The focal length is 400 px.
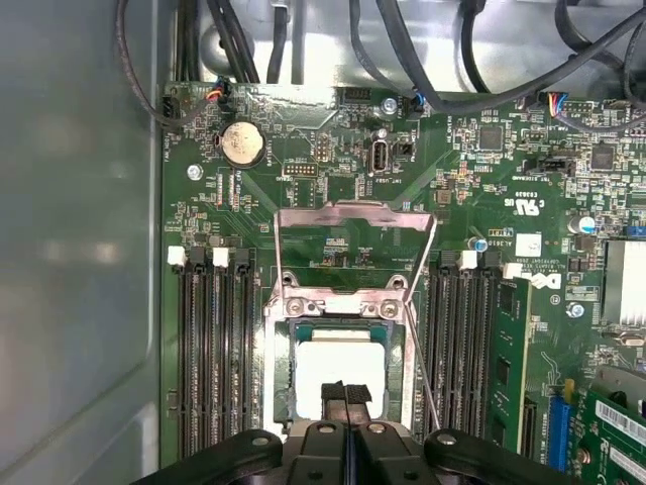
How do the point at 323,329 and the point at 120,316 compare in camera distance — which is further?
the point at 323,329

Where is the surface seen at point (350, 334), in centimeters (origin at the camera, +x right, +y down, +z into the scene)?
(1.4, 4.3, 19.9)

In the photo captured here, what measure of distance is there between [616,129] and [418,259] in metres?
0.116

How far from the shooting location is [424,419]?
20.8 cm

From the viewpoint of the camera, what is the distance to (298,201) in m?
0.202

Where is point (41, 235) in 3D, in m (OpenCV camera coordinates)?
(-0.083, -0.003, 0.117)

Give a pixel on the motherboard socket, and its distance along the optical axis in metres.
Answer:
(286,370), 0.204 metres

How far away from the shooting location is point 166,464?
0.206m

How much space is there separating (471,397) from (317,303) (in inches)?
3.74

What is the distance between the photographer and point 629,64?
0.636 ft

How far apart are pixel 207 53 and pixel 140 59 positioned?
0.044 metres

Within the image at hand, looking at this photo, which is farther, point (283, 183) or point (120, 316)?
point (283, 183)

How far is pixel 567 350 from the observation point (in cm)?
20.9

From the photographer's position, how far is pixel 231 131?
0.193 meters

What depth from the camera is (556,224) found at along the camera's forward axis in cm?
20.5

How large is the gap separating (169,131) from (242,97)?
0.133 ft

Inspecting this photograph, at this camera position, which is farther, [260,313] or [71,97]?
[260,313]

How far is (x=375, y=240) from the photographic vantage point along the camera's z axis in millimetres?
204
